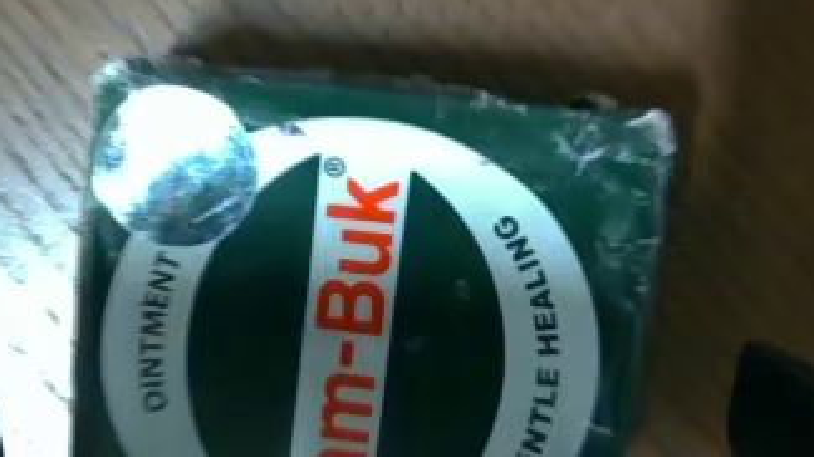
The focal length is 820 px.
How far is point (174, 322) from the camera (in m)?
0.091
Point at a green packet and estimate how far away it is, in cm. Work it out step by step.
Location: (375, 242)
Opposite edges: (78, 322), (636, 369)
Size in pixels = sqrt((636 - 78)**2 + (369 - 322)**2) = 560 px
True size ~ 6.2 cm
Depth = focal length * true size / size in pixels = 820 * 6.2 / 560 = 9.1 cm
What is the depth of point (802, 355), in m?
0.110
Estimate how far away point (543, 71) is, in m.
0.108
